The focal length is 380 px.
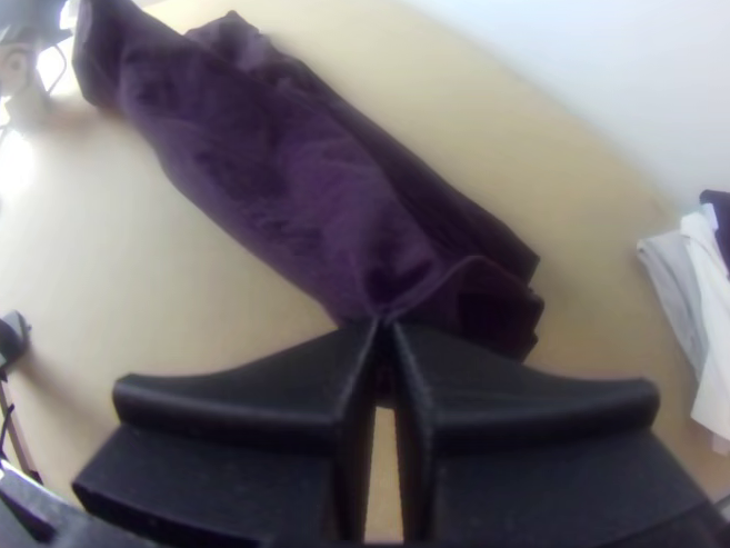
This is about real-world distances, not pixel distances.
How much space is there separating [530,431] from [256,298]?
0.875ft

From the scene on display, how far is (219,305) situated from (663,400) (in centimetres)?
41.0

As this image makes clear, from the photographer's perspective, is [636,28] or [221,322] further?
[636,28]

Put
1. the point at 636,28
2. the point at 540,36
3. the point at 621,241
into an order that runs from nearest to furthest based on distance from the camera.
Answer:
the point at 621,241 → the point at 636,28 → the point at 540,36

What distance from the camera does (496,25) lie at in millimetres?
656

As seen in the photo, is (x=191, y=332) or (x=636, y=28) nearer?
(x=191, y=332)

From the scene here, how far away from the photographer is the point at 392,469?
0.236 metres

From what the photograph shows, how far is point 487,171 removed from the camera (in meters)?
0.389

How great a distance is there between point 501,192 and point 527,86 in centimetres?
26.8

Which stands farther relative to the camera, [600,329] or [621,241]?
[621,241]

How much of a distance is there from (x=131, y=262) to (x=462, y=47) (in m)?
0.578

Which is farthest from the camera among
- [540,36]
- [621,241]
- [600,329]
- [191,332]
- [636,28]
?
[540,36]

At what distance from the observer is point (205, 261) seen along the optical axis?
296 millimetres

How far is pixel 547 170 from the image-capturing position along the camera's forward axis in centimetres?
40.5

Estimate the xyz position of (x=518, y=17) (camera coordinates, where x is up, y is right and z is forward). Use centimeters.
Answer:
(51.9, 31.2, 60.4)

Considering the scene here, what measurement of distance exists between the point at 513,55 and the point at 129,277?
80.0 centimetres

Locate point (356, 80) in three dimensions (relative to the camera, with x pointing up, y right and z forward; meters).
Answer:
(0.247, -0.014, 0.446)

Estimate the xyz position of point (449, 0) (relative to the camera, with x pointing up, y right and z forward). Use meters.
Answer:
(0.631, 0.191, 0.705)

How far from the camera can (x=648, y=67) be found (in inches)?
17.97

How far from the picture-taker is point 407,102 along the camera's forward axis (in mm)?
433

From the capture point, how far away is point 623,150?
1.945 feet

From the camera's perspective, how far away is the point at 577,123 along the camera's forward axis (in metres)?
0.474

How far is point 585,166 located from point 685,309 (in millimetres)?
227
